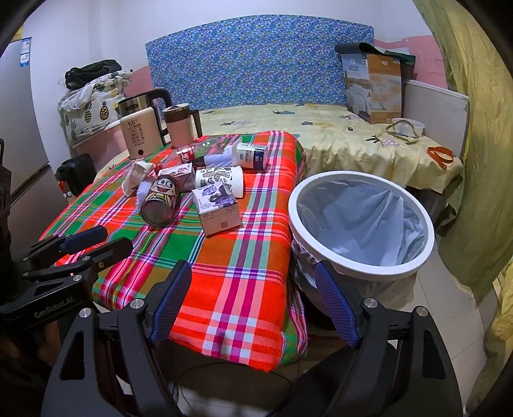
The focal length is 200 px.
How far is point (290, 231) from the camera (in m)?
0.265
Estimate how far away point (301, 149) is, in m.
0.596
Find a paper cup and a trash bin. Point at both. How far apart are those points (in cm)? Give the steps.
Paper cup: pixel (230, 175), depth: about 31.8 cm
Trash bin: pixel (357, 220), depth: about 35.9 cm
Difference in the image plane: about 25.9 cm
Depth difference = 35.9 - 31.8 = 4.1 cm
Distance = sqrt(difference in the image plane^2 + depth difference^2) = sqrt(25.9^2 + 4.1^2) = 26.2 cm
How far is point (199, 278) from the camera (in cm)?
20.1
